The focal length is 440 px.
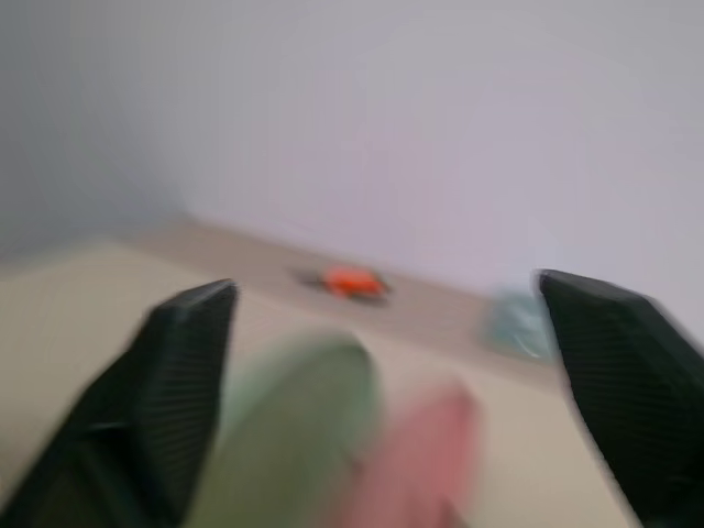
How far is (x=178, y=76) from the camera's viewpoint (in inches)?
33.85

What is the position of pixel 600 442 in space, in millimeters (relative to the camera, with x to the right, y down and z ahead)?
(46, 33, 78)

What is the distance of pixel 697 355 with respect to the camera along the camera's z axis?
6.3cm

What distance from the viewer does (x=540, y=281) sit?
0.101 meters

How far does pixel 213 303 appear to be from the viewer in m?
0.086

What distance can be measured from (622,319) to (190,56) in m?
0.929

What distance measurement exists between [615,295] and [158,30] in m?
0.986

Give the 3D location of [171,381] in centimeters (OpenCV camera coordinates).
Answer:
(-2.7, 1.8, 6.6)

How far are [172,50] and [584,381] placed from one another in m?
0.962

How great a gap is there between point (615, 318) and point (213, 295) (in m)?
0.073

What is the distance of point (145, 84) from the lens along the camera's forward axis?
90.3 centimetres

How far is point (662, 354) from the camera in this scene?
0.210 ft

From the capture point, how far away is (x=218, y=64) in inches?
32.08

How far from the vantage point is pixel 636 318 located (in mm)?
69

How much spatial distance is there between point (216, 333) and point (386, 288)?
658 mm

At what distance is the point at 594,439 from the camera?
0.079m

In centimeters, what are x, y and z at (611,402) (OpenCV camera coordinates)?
(4.5, 2.4, 7.4)
